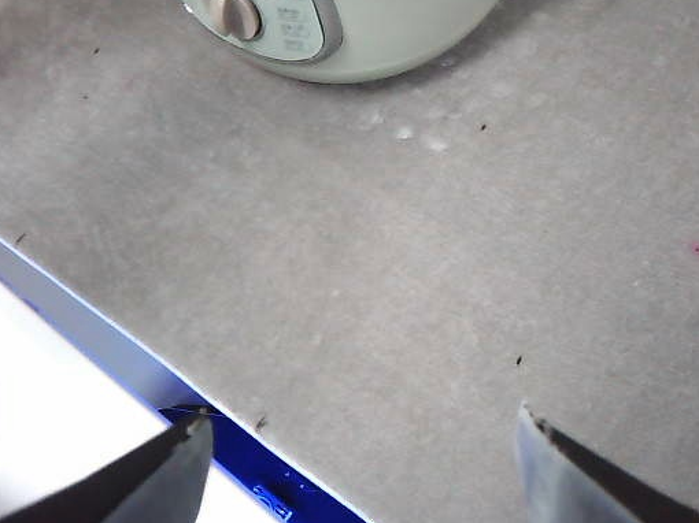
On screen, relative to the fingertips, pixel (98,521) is lower.
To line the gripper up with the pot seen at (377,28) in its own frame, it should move 0.3 cm to the right and 9.4 cm up.
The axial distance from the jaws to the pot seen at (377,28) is 28.9 cm.
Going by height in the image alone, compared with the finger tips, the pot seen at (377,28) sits higher.
